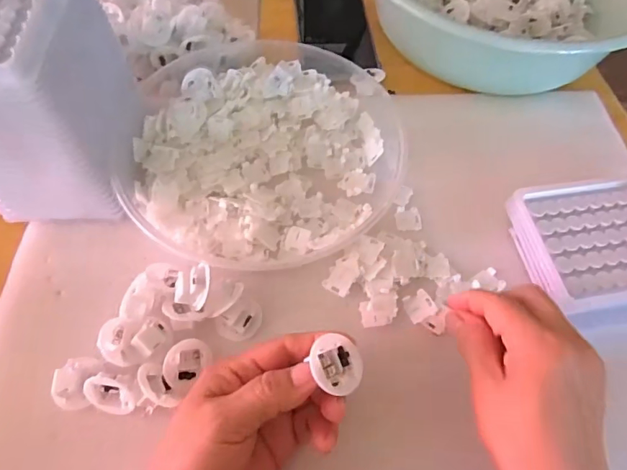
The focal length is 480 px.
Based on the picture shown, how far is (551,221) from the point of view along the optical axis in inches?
13.89

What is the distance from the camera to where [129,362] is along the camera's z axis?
309mm

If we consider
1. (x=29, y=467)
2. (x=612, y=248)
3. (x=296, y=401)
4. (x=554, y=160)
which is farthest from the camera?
(x=554, y=160)

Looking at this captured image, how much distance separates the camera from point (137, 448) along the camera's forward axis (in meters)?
0.297

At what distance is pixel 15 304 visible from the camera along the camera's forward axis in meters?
0.331

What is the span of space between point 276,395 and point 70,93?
0.776 feet

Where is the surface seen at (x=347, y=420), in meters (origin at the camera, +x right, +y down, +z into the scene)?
(0.022, 0.122, 0.316)

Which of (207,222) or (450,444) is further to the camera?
(207,222)

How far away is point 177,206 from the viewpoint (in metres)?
0.376

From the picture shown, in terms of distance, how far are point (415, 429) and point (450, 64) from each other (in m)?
0.332

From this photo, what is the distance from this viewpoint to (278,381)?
0.253m

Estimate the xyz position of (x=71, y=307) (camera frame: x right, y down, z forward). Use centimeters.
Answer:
(-17.5, 5.2, 34.4)

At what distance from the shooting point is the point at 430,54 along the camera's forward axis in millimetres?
467

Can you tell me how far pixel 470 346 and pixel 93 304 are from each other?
0.871ft

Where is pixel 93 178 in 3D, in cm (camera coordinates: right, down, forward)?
(-16.0, -4.1, 34.8)

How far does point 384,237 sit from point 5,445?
286mm

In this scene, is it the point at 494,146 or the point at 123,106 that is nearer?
the point at 123,106

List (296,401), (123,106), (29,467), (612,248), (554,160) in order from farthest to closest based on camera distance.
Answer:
1. (554,160)
2. (123,106)
3. (612,248)
4. (29,467)
5. (296,401)

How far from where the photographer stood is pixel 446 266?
0.362m

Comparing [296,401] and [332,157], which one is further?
[332,157]

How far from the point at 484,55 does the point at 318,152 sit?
0.185 meters

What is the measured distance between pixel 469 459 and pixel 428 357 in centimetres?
6.7

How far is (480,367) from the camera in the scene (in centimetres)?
27.0
